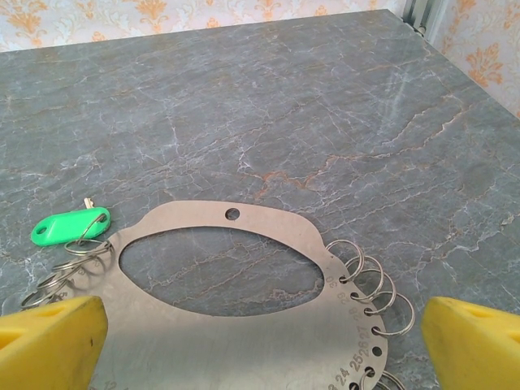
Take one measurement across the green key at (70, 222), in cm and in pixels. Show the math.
Actual size ≈ 4.6 cm
Opposite edges: (36, 225), (109, 220)
Size in pixels = √((109 − 36)² + (225 − 220)²) = 73 px
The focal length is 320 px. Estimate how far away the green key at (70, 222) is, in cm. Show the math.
Depth = focal length × actual size ÷ size in pixels = 320 × 4.6 ÷ 73 = 20.2 cm
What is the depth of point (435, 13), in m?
0.408
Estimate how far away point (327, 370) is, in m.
0.142
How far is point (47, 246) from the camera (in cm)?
19.0
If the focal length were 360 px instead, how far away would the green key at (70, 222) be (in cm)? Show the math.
Depth = focal length × actual size ÷ size in pixels = 360 × 4.6 ÷ 73 = 22.7 cm
